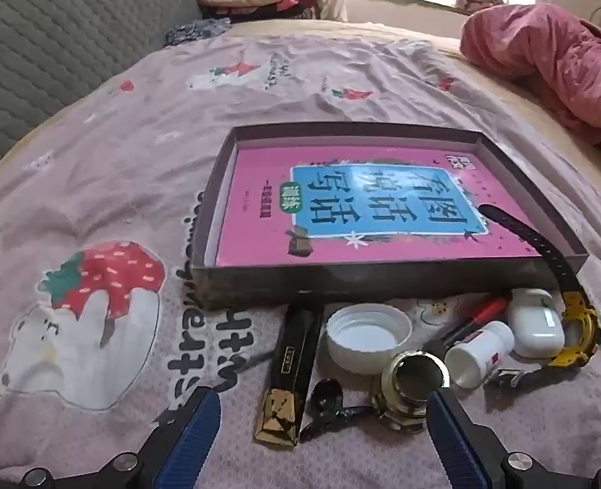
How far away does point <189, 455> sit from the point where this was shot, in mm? 79 millimeters
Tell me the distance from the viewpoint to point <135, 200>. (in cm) 31.0 centimeters
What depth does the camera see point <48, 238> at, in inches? 10.8 inches
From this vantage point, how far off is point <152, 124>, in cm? 45.8 centimeters
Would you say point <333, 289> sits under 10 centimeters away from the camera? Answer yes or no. no
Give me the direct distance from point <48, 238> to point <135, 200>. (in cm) 9.9 centimeters
